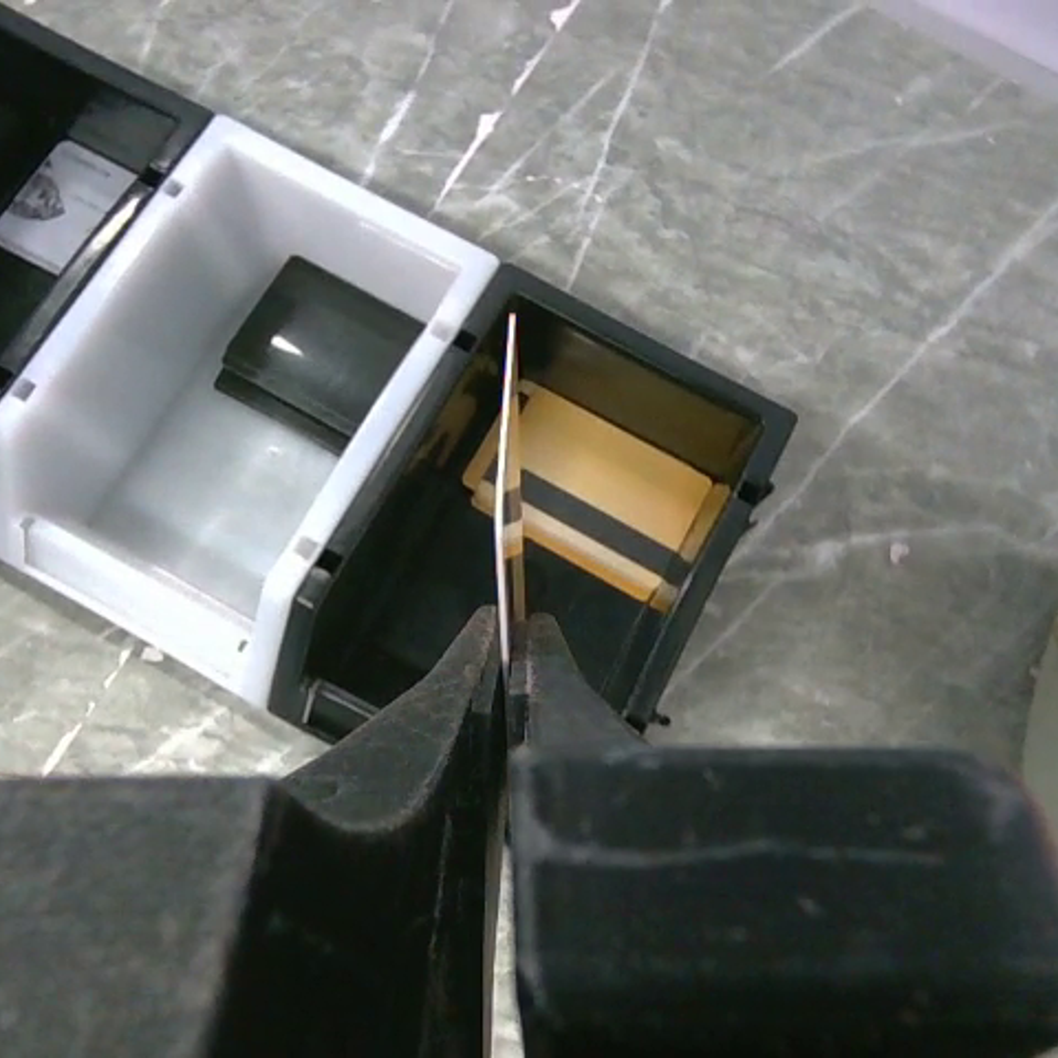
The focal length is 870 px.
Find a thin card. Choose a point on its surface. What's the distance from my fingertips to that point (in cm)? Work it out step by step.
Where the fingertips would meet: at (531, 621), depth ≈ 14.9 cm
Thin card: at (71, 192), depth ≈ 38.2 cm
Ahead = object depth − fingertip depth = 38.2 − 14.9 = 23.3 cm
Right of the fingertips ≈ -21.0 cm
Down from the fingertips ≈ -16.4 cm
Total distance = √(ahead² + right² + down²) = √(23.3² + (-21.0)² + (-16.4)²) = 35.4 cm
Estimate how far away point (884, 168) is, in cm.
41.9
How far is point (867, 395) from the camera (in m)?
0.392
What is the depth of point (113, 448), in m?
0.342
